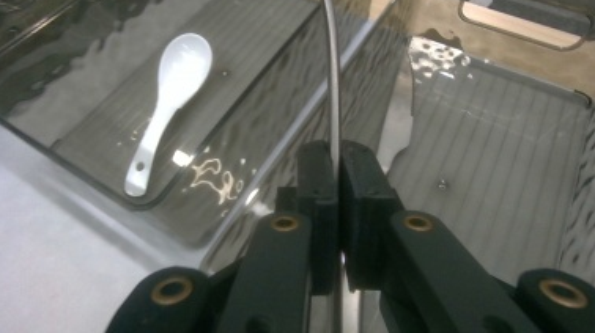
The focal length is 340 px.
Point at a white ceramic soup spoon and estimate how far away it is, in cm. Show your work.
Location: (164, 104)
Opposite edges: (124, 185), (199, 35)
Apparent span = √((199 - 124)² + (185 - 35)²) = 168 px
Real span ≈ 12.9 cm
Depth = focal length · real span / apparent span = 340 · 12.9 / 168 = 26.1 cm
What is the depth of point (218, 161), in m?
0.182
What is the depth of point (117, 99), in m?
0.279
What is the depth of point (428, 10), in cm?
27.9
